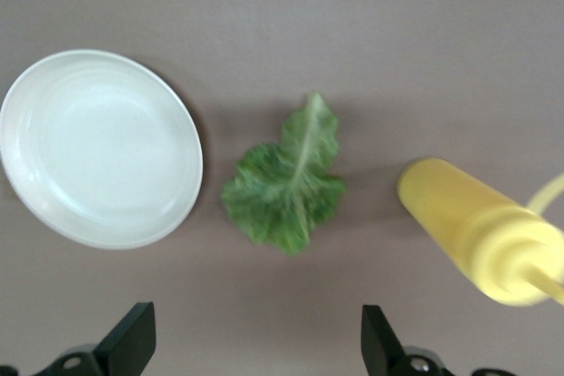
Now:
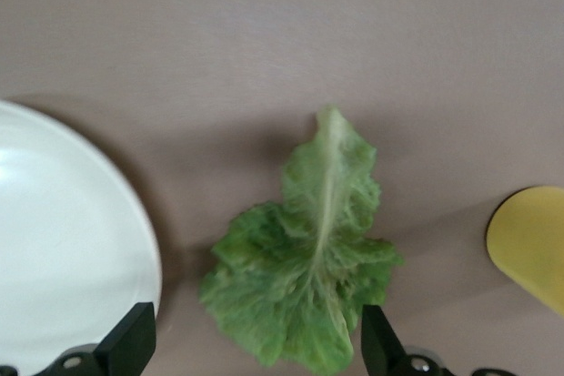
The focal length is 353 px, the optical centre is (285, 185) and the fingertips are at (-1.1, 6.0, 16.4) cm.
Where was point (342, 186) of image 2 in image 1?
[315, 138]
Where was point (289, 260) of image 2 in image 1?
[279, 180]
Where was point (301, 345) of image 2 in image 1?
[277, 235]
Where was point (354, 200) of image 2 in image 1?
[321, 148]
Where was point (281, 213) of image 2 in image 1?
[277, 150]
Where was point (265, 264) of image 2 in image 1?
[264, 179]
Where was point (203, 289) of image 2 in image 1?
[224, 190]
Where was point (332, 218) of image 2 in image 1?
[307, 157]
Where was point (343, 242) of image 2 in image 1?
[312, 173]
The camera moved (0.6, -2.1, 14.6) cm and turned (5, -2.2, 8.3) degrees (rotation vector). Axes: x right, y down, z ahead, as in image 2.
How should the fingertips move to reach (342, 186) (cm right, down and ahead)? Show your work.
In image 1: (315, 138)
Lens distortion: small
Without the rotation = (315, 138) rotated by (-5, 2.2, -8.3) degrees = (323, 164)
Shift in y = 164 - 186 = -22 px
Pixels from centre = 164 - 185 = -21 px
Depth = (focal length × move down - pixels from centre × move ahead) / shift = (353 × (-2.1) - (-21) × 14.6) / (-22) = (-741.3 - (-306.6)) / (-22) = -434.7 / (-22) = 19.8 cm
Right of the camera = (x - centre x) × depth / focal length = (342 - 285) × 19.8 / 353 = 3.2 cm
Down from the camera = (y - centre y) × depth / focal length = (186 - 185) × 19.8 / 353 = 0.1 cm
Offset = (right, down, depth) - fingertips = (3.2, 0.1, 19.8) - (-1.1, 6.0, 16.4) = (4.3, -5.9, 3.4) cm
Between the fingers? no
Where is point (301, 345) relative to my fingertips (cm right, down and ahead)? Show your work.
In image 1: (277, 235)
Lens distortion: small
Without the rotation = (277, 235) rotated by (-5, 2.2, -8.3) degrees = (300, 266)
Shift in y = 266 - 345 = -79 px
Pixels from centre = 266 - 185 = 81 px
Depth = (focal length × move down - pixels from centre × move ahead) / shift = (353 × (-2.1) - 81 × 14.6) / (-79) = (-741.3 - 1182.6) / (-79) = -1923.9 / (-79) = 24.4 cm
Right of the camera = (x - centre x) × depth / focal length = (301 - 285) × 24.4 / 353 = 1.1 cm
Down from the camera = (y - centre y) × depth / focal length = (345 - 185) × 24.4 / 353 = 11.1 cm
Offset = (right, down, depth) - fingertips = (1.1, 11.1, 24.4) - (-1.1, 6.0, 16.4) = (2.2, 5.1, 8.0) cm
Between the fingers? no
